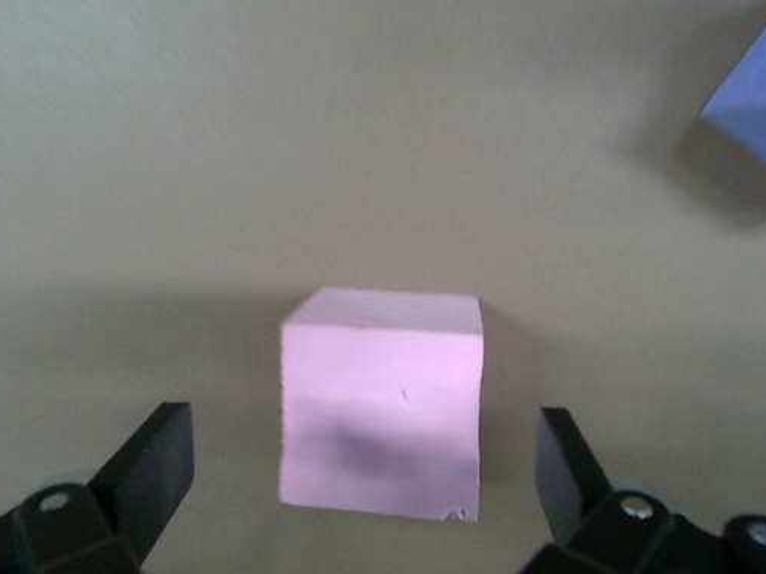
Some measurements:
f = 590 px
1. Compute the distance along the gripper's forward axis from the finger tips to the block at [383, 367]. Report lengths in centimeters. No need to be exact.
2 centimetres.
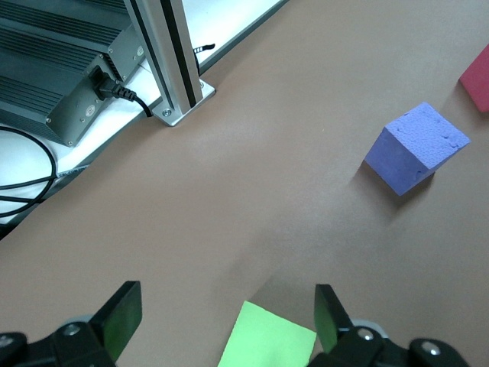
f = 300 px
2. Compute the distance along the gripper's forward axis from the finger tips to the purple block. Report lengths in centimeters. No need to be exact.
13 centimetres.
